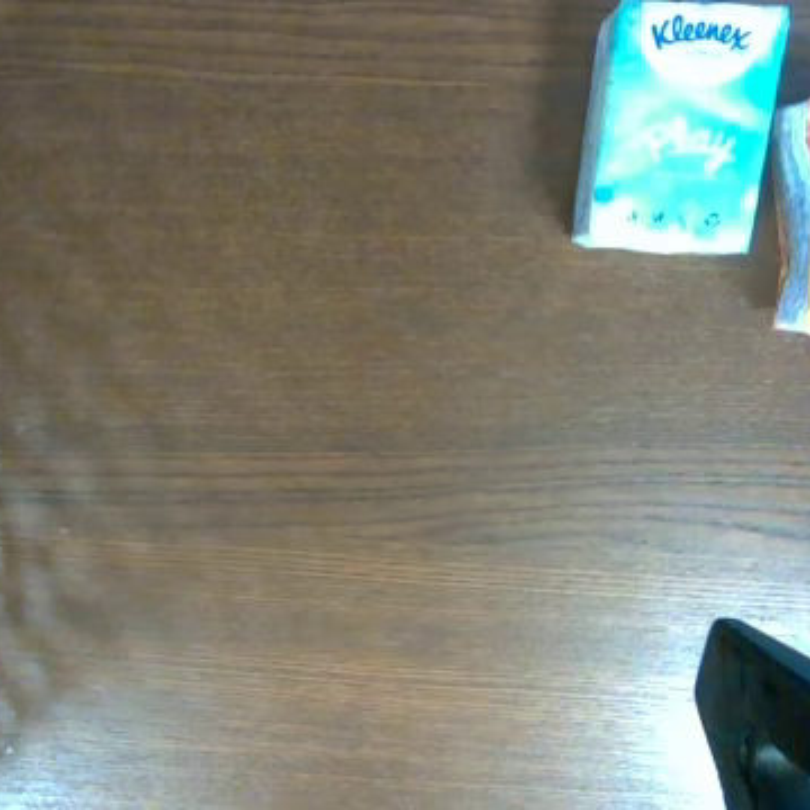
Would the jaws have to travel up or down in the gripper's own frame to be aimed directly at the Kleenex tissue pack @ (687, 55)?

up

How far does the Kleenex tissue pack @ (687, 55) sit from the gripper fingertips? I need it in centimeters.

around 22.1 cm

